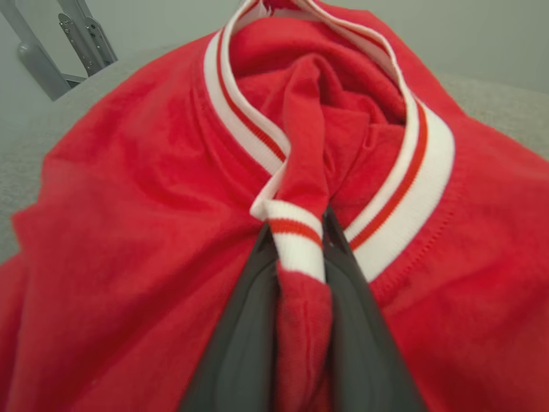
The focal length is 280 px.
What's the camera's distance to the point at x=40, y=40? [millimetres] around 443 millimetres
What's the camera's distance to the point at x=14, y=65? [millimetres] around 427 millimetres
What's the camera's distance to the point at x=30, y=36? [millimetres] around 429 millimetres
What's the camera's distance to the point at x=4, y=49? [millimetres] around 408 millimetres
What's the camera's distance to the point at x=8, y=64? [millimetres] around 419 millimetres
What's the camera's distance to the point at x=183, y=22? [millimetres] around 386 millimetres
